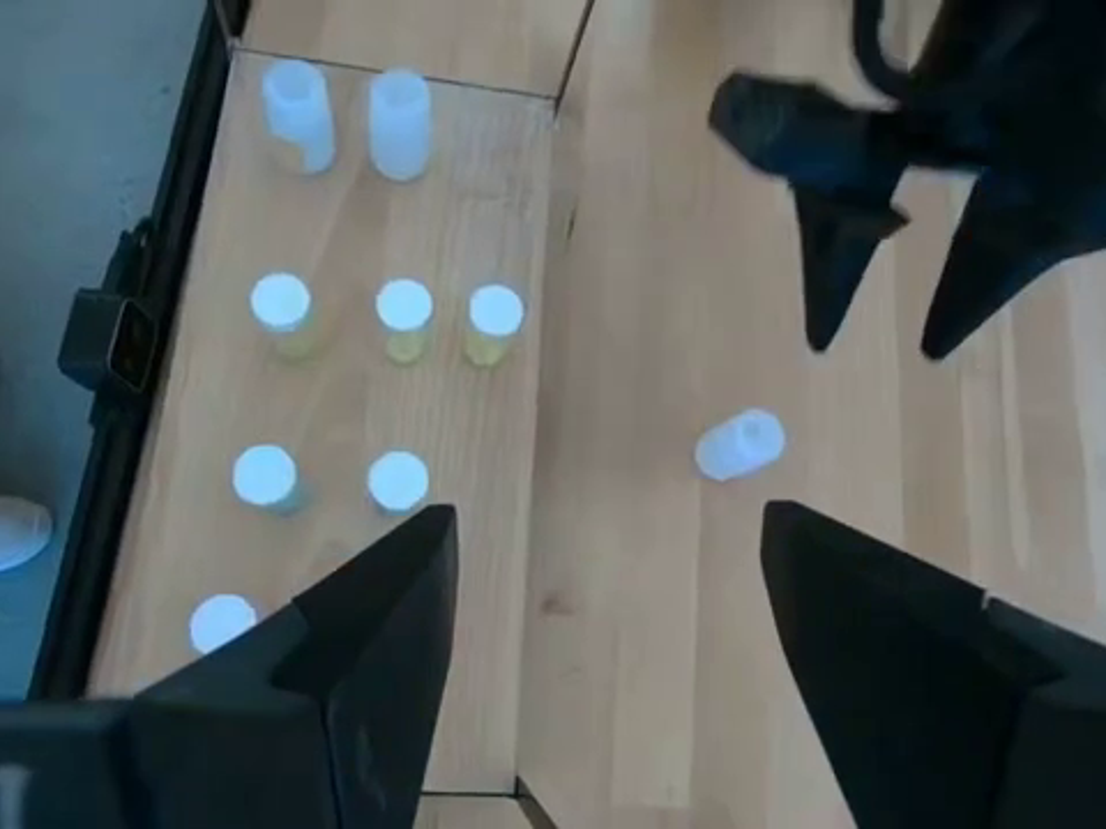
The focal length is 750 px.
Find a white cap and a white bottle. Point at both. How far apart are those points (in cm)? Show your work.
White cap: pixel (397, 480), depth: about 33.6 cm
White bottle: pixel (397, 88), depth: about 38.7 cm
Gap across the image: about 20.0 cm
Depth gap = 38.7 - 33.6 = 5.1 cm
Distance = sqrt(gap across the image^2 + depth gap^2) = sqrt(20.0^2 + 5.1^2) = 20.6 cm
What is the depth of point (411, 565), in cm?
8.4
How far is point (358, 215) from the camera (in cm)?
43.2
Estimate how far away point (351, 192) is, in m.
0.435
